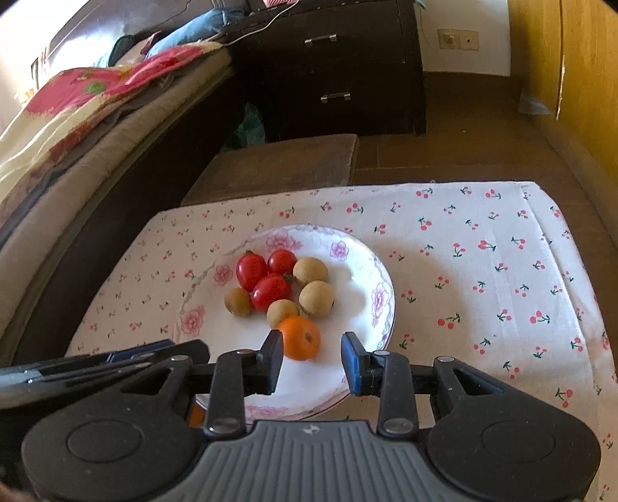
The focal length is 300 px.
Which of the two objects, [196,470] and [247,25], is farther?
[247,25]

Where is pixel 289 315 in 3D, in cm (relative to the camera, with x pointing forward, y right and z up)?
(21.6, -1.4, -4.8)

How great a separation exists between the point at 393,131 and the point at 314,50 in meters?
0.356

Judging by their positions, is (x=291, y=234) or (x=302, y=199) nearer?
(x=291, y=234)

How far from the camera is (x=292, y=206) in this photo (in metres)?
0.347

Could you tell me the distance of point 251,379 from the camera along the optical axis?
0.090 metres

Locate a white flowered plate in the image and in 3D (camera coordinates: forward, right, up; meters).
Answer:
[384,299], at (0.204, 0.054, -0.034)

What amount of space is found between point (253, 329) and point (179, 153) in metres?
0.496

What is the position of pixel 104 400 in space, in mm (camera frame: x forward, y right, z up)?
(53, -51, -36)

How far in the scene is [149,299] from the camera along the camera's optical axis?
308mm

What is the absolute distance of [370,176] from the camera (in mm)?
786

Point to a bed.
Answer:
(70, 145)

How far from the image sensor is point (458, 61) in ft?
2.997

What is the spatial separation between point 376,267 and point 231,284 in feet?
0.449

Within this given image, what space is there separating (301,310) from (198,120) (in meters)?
0.601

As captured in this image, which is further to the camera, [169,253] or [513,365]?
[169,253]

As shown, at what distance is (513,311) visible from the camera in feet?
0.628

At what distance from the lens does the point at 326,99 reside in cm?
83.0

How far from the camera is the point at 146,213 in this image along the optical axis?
1.594 ft
